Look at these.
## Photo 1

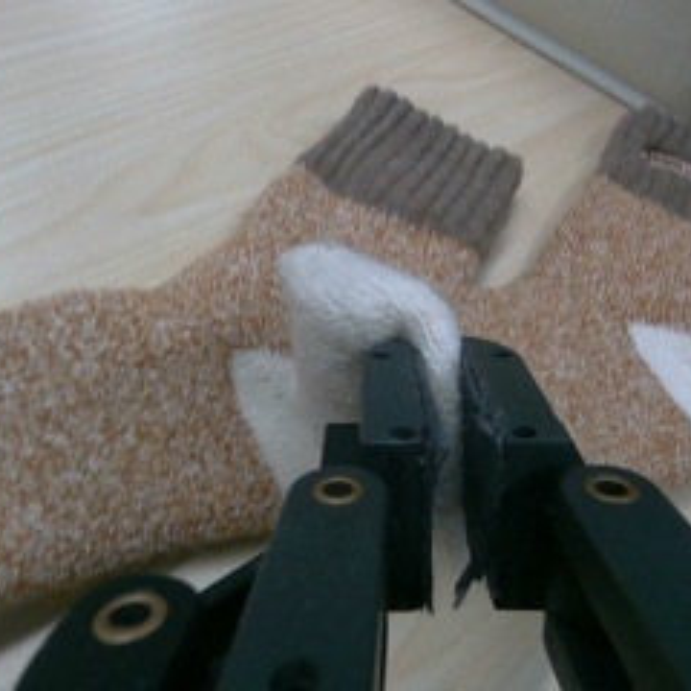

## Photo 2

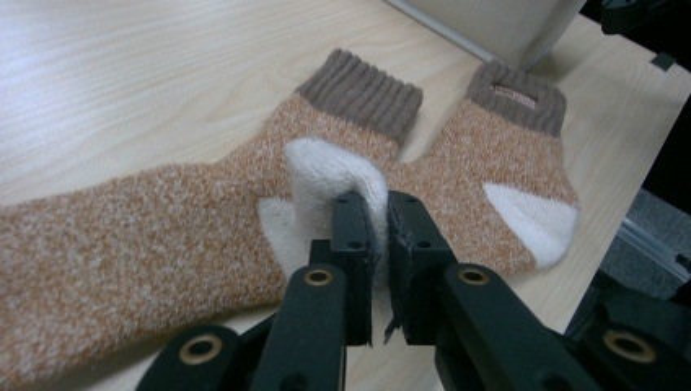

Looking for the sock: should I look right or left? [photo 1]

right

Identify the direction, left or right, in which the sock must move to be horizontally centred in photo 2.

left

